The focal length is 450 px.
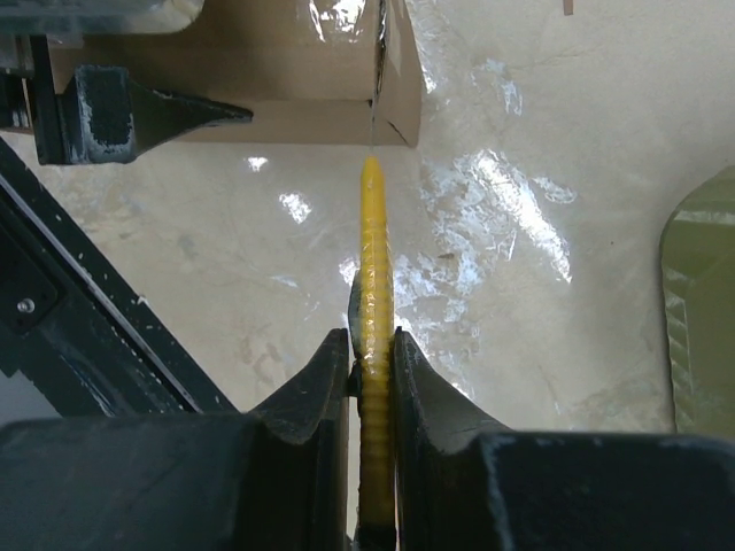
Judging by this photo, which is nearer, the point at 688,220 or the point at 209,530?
the point at 209,530

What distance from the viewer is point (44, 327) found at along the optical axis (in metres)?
0.423

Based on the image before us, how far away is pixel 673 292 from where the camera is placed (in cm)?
29.3

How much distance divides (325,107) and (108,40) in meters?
0.088

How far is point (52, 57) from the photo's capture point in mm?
177

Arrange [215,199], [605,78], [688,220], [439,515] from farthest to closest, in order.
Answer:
[215,199]
[605,78]
[688,220]
[439,515]

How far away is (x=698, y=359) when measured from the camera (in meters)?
0.263

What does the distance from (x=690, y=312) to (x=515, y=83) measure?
192mm

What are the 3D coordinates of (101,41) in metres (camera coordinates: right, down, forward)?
(-0.107, -0.094, 0.174)

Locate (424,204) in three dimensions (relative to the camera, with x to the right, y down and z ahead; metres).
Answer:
(0.037, -0.060, 0.351)

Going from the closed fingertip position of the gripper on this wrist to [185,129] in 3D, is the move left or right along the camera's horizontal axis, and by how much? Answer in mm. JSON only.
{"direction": "left", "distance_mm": 67}

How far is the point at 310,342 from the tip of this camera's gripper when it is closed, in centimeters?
24.8

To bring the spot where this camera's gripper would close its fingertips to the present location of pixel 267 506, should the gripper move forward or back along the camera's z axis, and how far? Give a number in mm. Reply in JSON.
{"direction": "back", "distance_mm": 104}

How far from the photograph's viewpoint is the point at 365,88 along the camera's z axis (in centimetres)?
16.5

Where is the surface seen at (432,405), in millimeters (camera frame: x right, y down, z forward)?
(10, 23, 85)

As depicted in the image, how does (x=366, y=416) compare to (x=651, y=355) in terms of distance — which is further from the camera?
(x=651, y=355)

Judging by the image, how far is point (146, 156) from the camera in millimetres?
381

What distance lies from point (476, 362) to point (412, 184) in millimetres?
151

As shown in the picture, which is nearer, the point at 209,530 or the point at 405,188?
the point at 209,530

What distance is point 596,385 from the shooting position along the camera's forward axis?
355mm

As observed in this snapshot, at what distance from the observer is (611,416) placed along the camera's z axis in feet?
1.174

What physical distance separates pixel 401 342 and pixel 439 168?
24.4 cm

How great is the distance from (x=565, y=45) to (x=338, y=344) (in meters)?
0.299

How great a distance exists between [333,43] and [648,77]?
0.843ft

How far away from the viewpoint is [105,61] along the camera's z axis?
0.176 metres

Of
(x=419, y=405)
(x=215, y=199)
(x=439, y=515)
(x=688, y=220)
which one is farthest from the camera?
(x=215, y=199)

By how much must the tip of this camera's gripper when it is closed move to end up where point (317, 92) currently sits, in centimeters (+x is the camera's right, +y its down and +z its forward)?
(-2.1, -8.9, 1.8)
